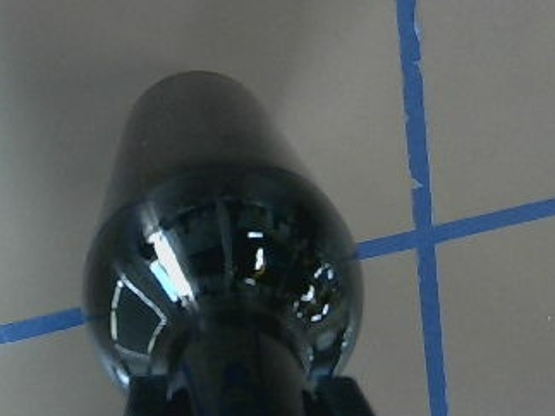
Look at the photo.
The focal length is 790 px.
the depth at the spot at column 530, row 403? 470 millimeters
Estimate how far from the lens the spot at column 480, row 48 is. 374 millimeters
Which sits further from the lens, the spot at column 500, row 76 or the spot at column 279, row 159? the spot at column 500, row 76
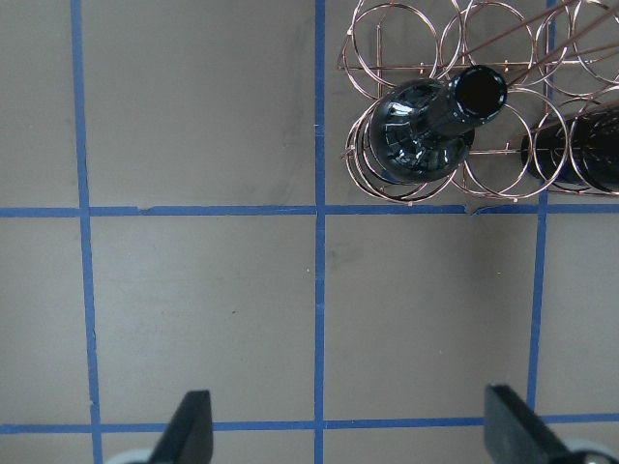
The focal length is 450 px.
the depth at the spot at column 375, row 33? 450 millimeters
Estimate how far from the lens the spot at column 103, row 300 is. 472 millimeters
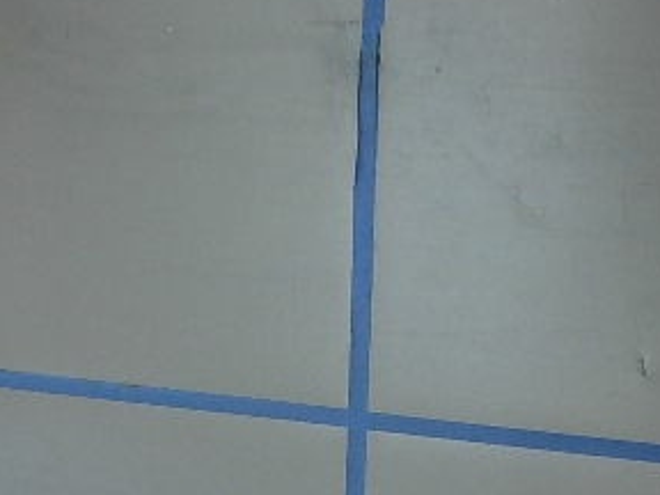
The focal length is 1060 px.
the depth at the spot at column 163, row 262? 542 millimeters
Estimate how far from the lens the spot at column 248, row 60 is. 497 millimeters
